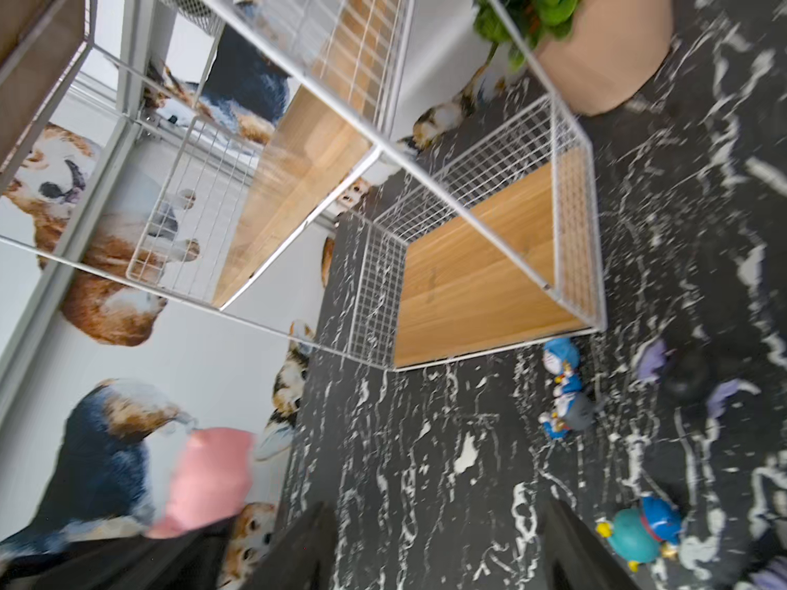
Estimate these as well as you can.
larger camera distance the potted plant near (597, 42) or the pink pig near (211, 481)	the potted plant
width across the pink pig near (211, 481)	3.0cm
